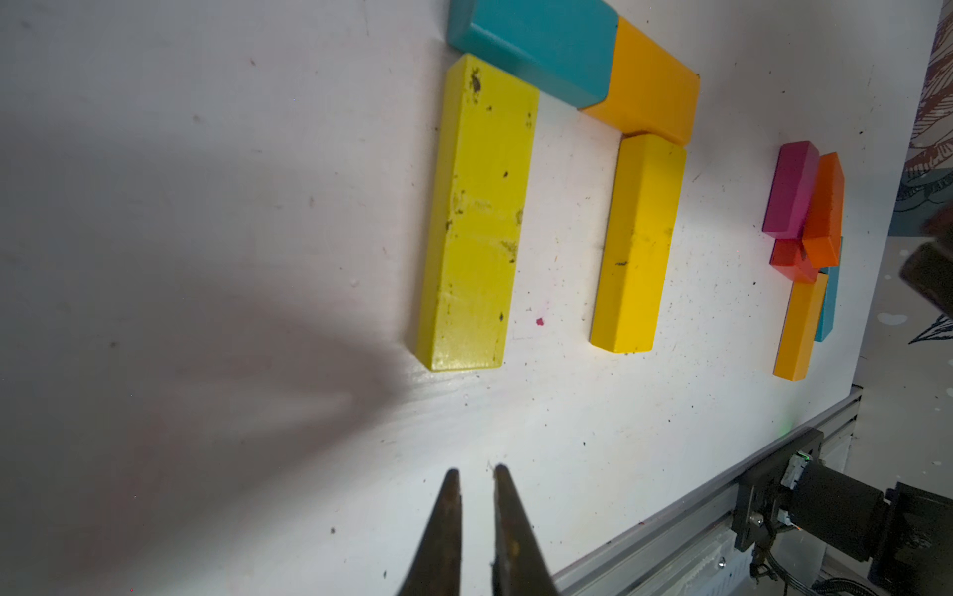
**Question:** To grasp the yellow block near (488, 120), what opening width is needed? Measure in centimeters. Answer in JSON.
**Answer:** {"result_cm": 3.0}

